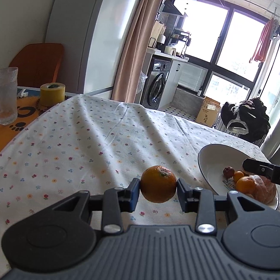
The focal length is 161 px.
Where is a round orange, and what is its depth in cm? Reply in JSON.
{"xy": [158, 184], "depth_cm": 13.4}
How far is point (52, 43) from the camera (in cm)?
72.6
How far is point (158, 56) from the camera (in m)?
1.54
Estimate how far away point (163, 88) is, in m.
2.12
